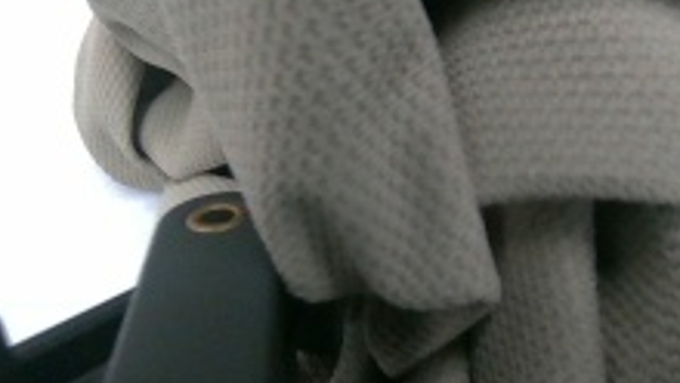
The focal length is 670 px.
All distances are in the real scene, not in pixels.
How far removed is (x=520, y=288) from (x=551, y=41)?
0.02m

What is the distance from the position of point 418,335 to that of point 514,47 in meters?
0.03

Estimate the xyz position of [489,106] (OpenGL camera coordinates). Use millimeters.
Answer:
(14, 8, -61)

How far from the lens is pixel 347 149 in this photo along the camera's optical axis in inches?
2.41

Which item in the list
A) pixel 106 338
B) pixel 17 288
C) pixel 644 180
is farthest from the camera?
pixel 17 288

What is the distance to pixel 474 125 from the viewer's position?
0.06m

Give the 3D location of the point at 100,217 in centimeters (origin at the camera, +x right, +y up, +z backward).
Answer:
(-4.2, -0.5, -13.2)

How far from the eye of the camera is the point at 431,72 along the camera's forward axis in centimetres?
5.9

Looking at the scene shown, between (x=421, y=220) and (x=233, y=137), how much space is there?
0.02 metres

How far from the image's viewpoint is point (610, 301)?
0.07m

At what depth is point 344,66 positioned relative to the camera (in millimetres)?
59

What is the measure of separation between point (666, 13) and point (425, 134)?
0.080ft

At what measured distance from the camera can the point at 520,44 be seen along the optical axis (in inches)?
2.31

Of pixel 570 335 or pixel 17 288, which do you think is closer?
pixel 570 335

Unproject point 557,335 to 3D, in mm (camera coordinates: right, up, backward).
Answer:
(21, -14, -64)

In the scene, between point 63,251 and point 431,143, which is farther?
point 63,251

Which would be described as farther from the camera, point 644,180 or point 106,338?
point 106,338

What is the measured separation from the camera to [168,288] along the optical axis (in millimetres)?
72

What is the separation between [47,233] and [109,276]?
0.044ft

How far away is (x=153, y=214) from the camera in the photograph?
0.13 metres

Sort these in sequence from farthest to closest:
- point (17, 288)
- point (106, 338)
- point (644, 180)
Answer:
point (17, 288) → point (106, 338) → point (644, 180)

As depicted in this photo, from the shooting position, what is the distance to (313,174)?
0.06m
